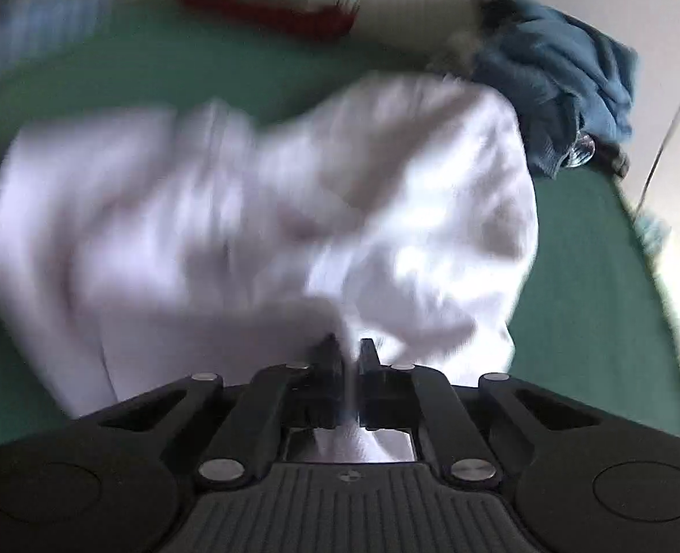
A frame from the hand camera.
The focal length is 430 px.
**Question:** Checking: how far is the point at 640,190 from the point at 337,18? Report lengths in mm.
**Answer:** 629 mm.

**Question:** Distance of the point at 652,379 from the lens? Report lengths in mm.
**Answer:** 267 mm.

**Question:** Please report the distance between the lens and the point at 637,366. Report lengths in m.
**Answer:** 0.274 m.

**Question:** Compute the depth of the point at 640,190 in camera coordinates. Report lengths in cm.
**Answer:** 66.0 cm.

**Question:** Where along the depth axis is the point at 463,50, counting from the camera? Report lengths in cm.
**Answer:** 51.8 cm.

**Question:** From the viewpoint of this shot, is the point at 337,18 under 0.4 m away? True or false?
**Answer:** False.

